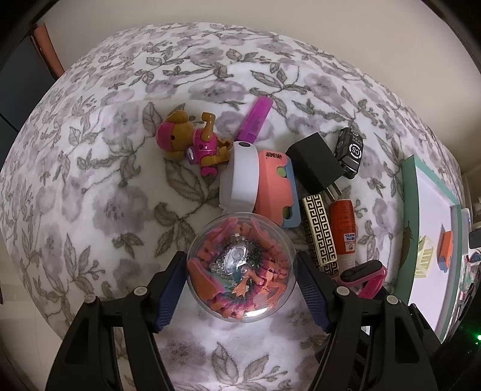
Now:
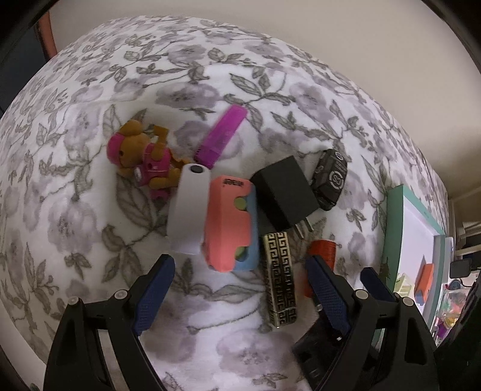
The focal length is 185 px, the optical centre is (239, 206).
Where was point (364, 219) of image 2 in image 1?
[384, 187]
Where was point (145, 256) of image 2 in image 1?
[199, 226]
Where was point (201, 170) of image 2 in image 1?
[249, 145]
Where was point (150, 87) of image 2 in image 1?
[181, 86]
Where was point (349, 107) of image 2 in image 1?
[358, 91]
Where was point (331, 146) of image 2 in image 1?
[347, 125]
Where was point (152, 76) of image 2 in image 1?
[181, 77]
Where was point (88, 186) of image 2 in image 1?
[136, 172]
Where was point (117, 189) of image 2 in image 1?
[166, 171]
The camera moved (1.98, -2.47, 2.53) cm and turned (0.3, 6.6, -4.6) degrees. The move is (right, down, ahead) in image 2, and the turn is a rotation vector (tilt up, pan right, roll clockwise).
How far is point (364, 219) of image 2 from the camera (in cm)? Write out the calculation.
Match in image 1: (384, 187)
Lens distortion: too large to triangulate
Depth ≈ 18.1 cm
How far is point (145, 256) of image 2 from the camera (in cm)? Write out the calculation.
Match in image 1: (199, 226)
Lens distortion: too large to triangulate
Depth ≈ 12.9 cm
